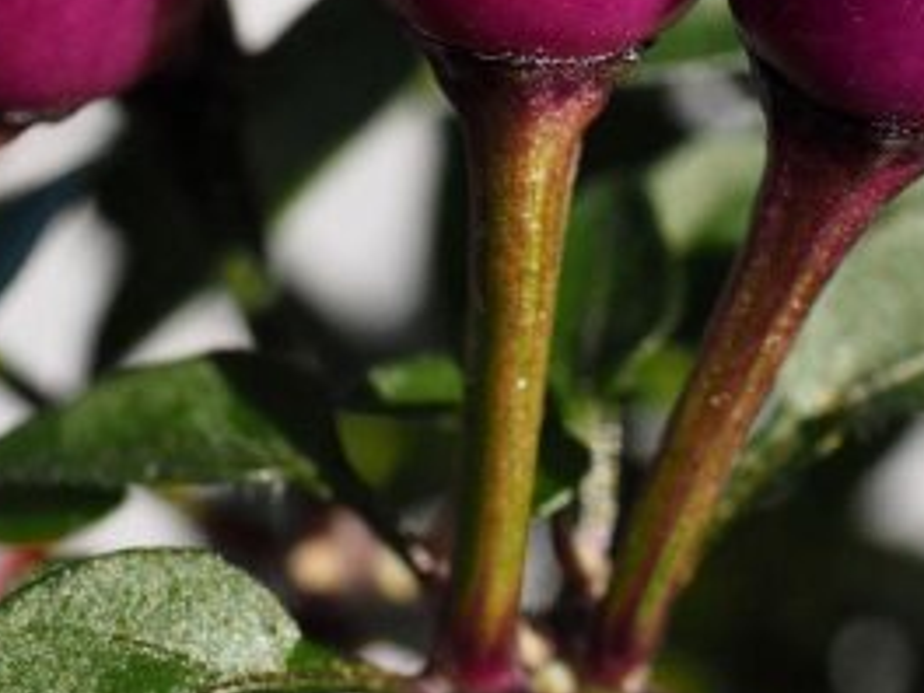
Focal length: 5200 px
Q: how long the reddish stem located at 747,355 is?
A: 2.1 cm
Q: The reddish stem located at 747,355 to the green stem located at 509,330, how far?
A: 0.9 cm
